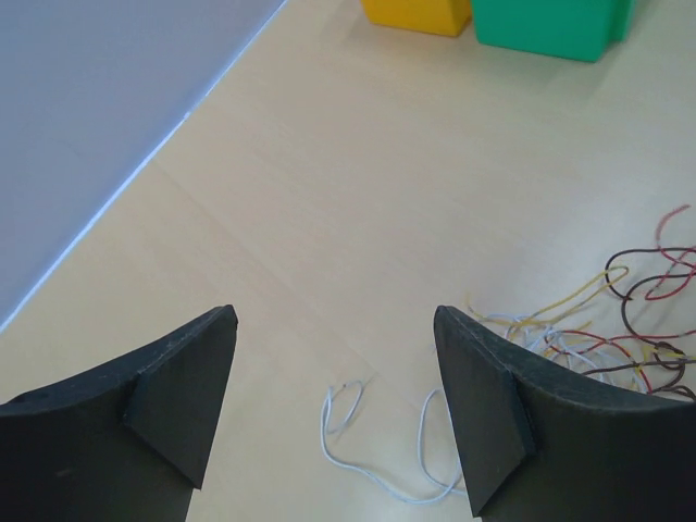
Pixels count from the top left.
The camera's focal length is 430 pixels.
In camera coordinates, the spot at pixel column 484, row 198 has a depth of 322 mm.
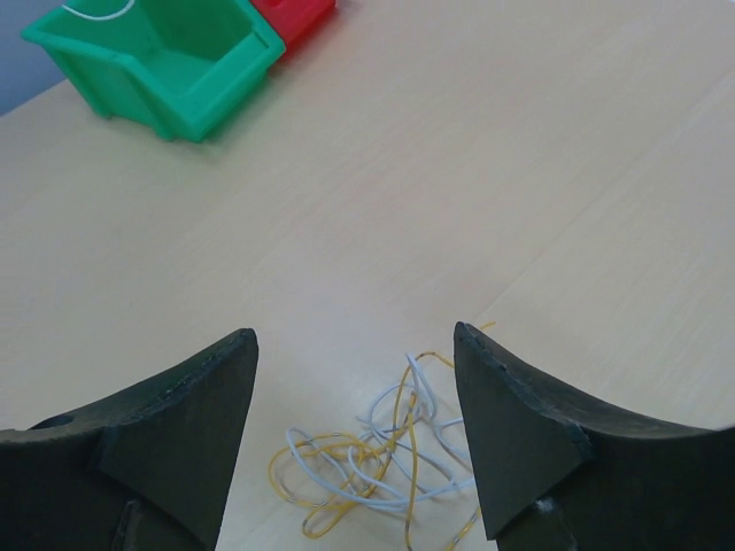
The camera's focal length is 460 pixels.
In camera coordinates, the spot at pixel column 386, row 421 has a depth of 237 mm.
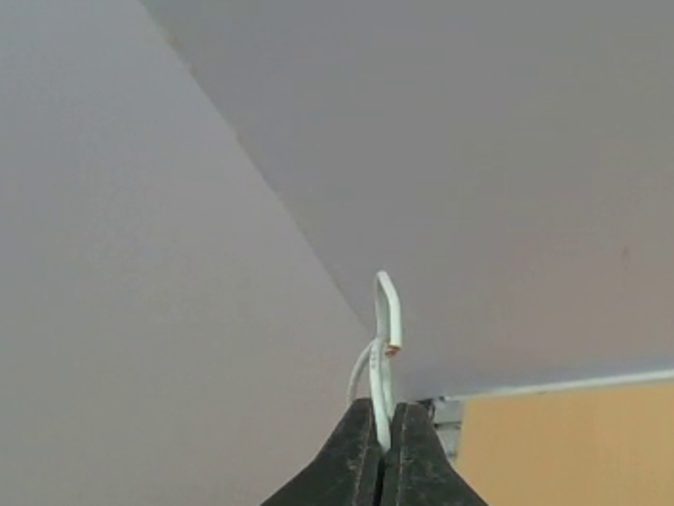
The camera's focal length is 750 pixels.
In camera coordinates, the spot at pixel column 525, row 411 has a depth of 592 mm.
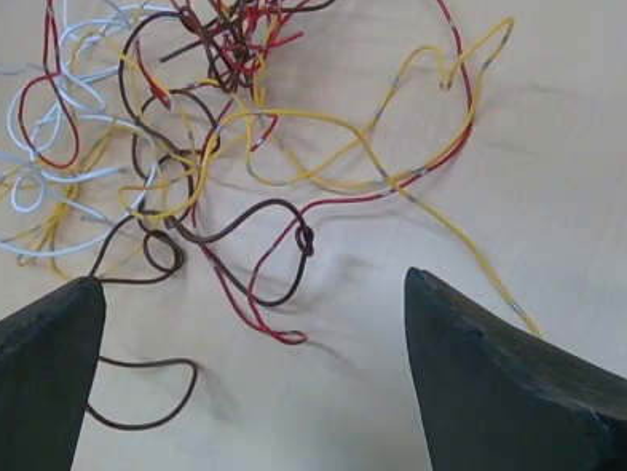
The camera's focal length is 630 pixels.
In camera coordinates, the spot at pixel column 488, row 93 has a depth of 220 mm.
